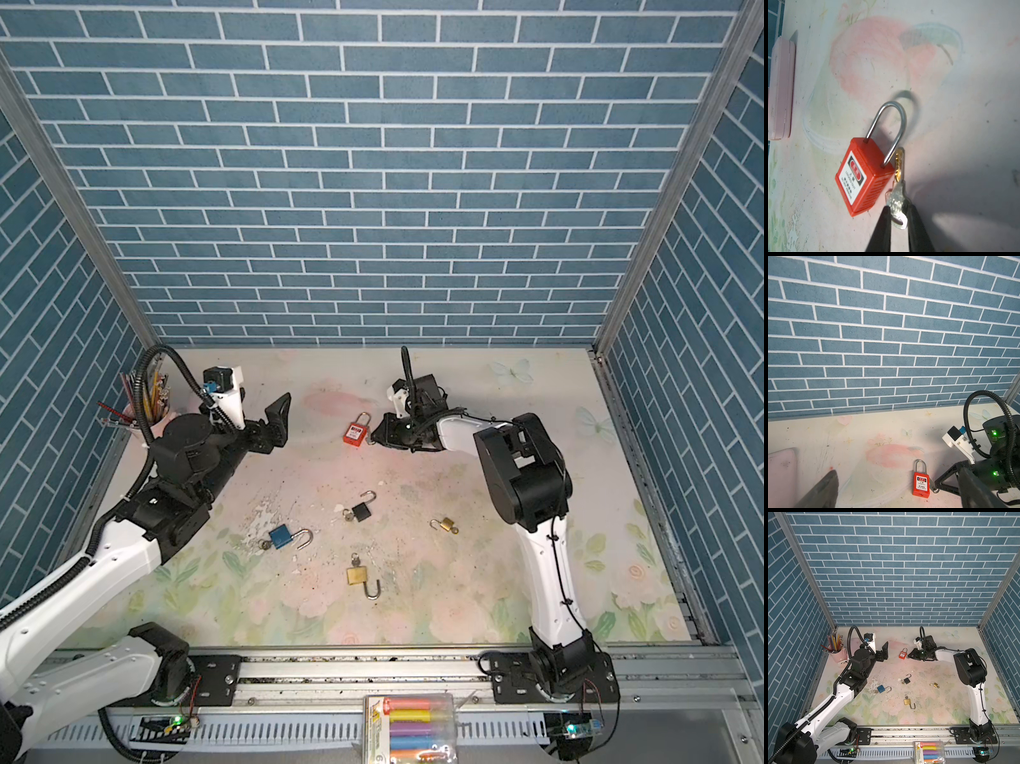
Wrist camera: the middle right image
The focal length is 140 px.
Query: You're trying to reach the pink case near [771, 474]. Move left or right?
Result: left
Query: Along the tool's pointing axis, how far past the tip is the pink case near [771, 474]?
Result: 15.6 cm
